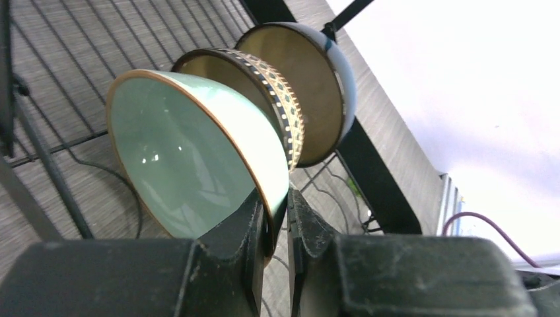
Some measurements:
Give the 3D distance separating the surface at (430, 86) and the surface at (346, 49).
0.187 m
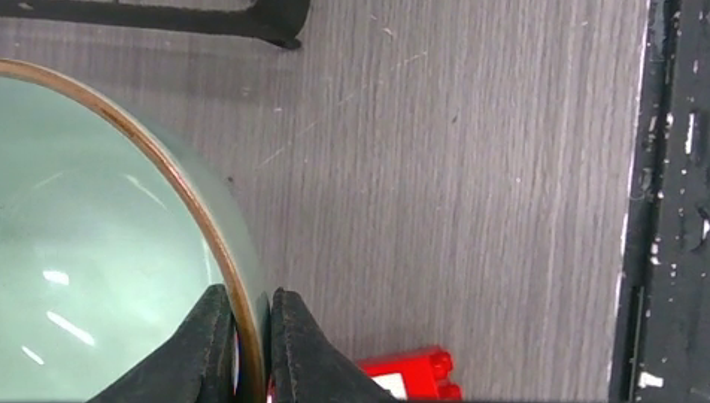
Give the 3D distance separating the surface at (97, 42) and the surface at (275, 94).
0.131 m
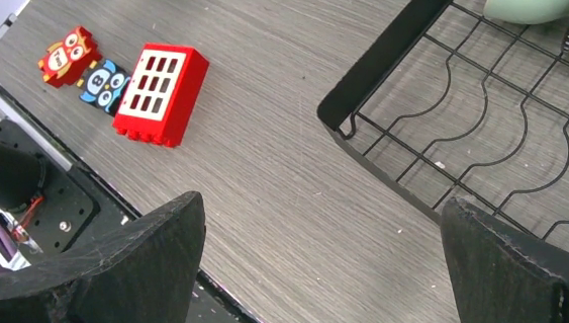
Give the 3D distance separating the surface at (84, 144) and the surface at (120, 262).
0.456 m
